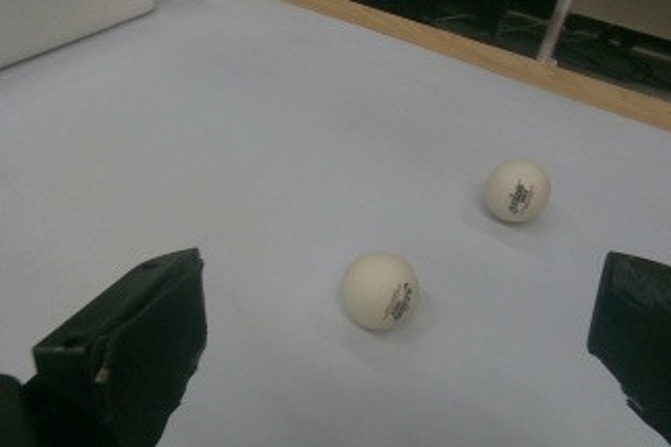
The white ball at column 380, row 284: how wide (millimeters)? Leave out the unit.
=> 38
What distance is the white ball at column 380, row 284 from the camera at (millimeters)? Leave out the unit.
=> 218
